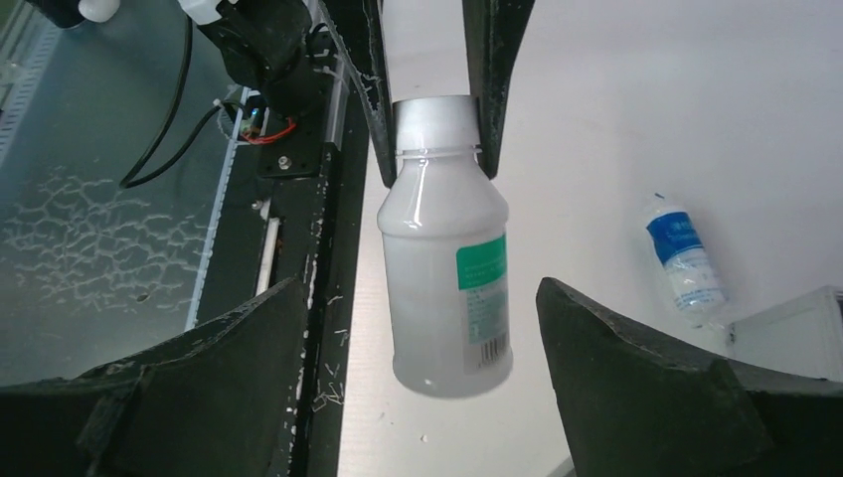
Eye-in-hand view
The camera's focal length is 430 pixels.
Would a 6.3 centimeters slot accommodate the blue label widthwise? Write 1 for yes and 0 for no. 1
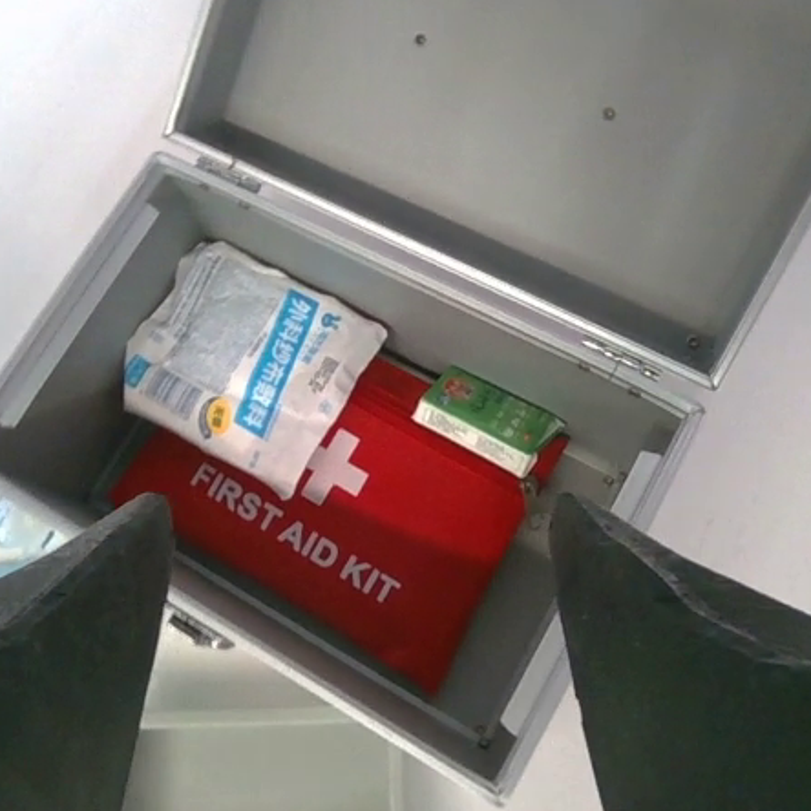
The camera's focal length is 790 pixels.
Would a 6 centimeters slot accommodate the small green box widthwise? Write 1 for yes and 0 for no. 1
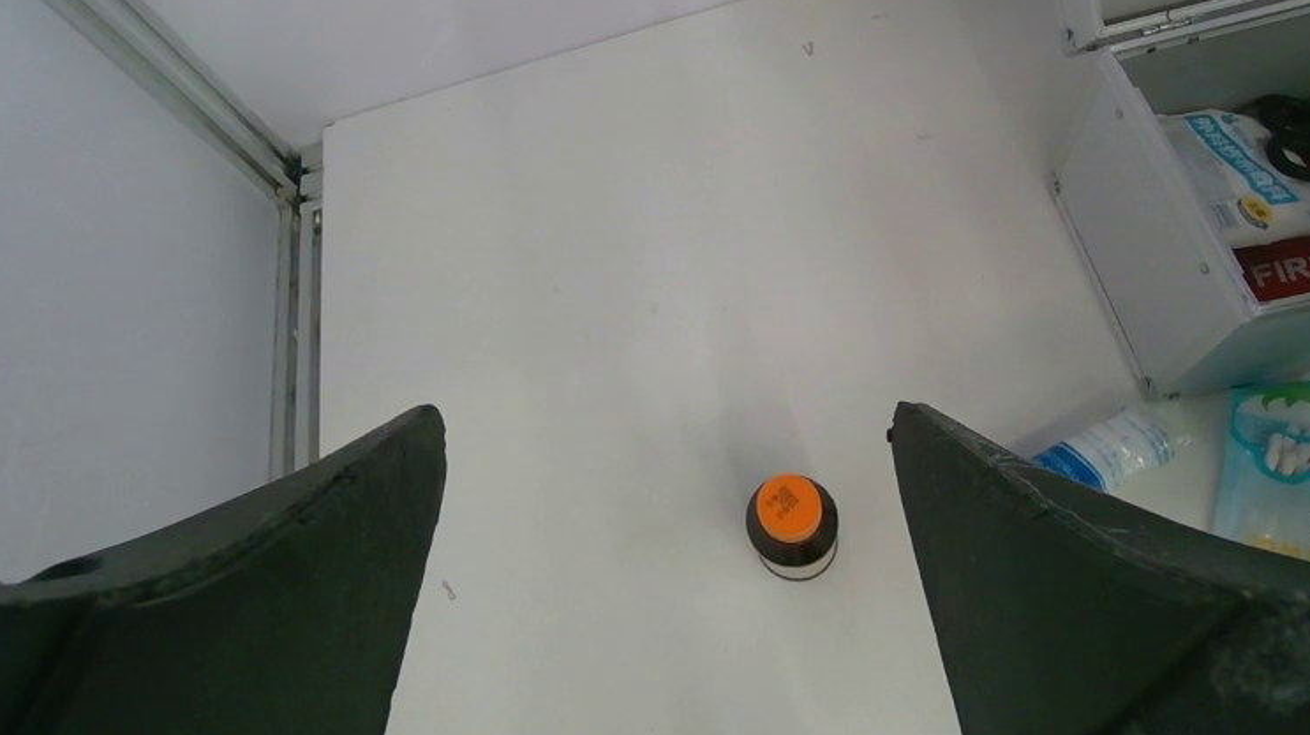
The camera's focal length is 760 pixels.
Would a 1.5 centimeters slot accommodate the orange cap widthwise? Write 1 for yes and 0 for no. 0
